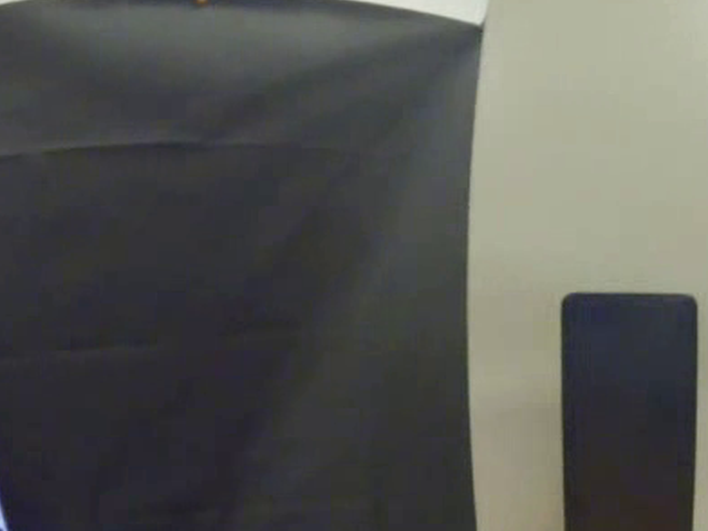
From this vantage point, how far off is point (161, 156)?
Somewhere near 620 millimetres.
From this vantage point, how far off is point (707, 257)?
Somewhere near 127 millimetres.
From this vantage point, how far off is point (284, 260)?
Somewhere near 659 millimetres.
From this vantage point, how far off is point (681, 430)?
Somewhere near 97 millimetres.
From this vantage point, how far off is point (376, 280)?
Somewhere near 689 millimetres.
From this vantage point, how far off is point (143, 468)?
Somewhere near 556 millimetres.
